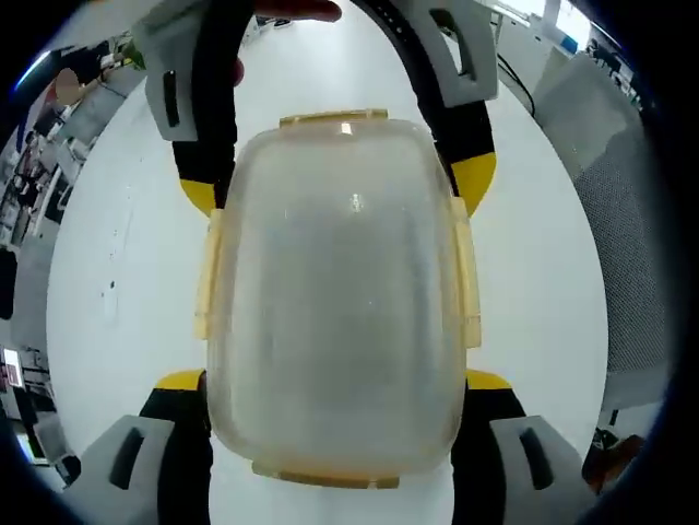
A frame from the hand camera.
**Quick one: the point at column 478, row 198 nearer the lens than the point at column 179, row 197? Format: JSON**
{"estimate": true}

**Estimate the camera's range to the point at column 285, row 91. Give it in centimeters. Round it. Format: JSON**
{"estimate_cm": 23}

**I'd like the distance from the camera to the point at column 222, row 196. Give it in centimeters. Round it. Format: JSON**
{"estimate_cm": 10}

